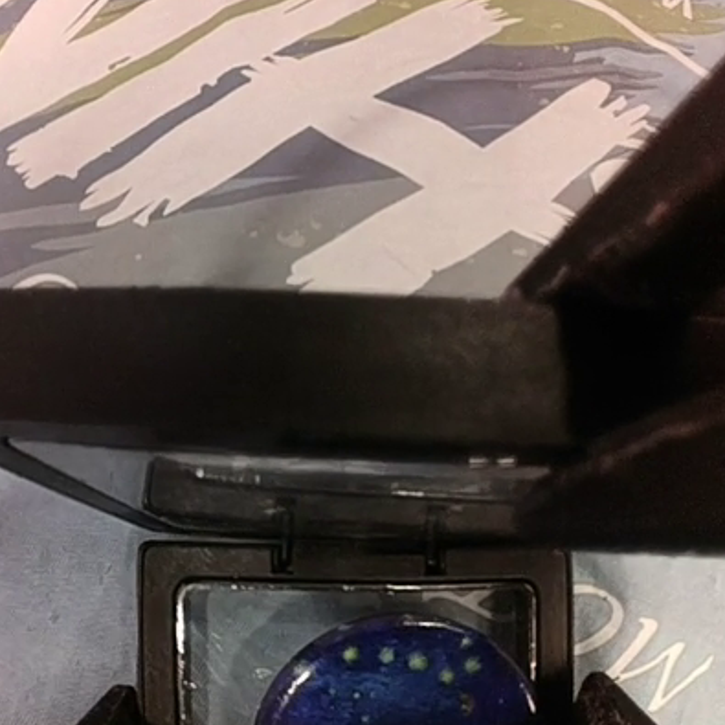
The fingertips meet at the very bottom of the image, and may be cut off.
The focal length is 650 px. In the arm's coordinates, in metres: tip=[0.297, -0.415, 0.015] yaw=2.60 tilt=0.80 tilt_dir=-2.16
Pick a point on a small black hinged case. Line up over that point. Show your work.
Small black hinged case: pixel (158, 670)
Spot straight below the gripper: (354, 716)
Offset right in the picture ≈ -0.030 m
Offset up in the picture ≈ 0.008 m
Picture right, in the arm's axes = (cos(yaw), sin(yaw)) = (cos(2.60), sin(2.60)) = (-0.857, 0.516)
Picture up, in the arm's axes = (-sin(yaw), cos(yaw)) = (-0.516, -0.857)
Move = offset right * picture right + offset up * picture up = -0.030 * (-0.857, 0.516) + 0.008 * (-0.516, -0.857) = (0.022, -0.022) m
New position = tip + move = (0.297, -0.415) + (0.022, -0.022) = (0.319, -0.437) m
Length of the move = sqrt(0.022^2 + (-0.022)^2) = 0.031 m
Lined up before moving (within 0.02 m)? 0.031 >= 0.02, so no
